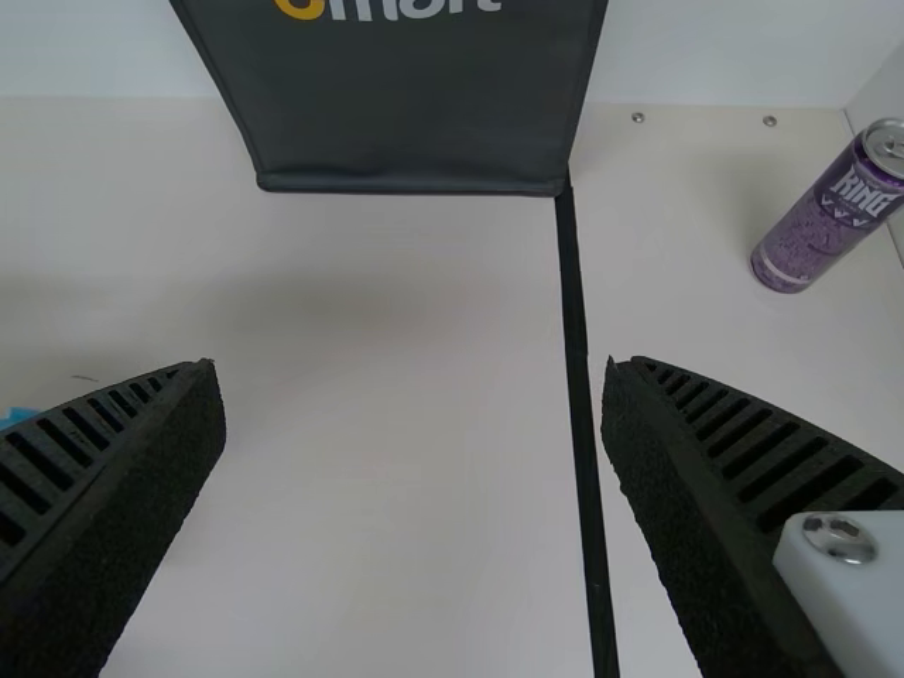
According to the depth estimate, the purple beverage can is 37.9 centimetres from the camera.
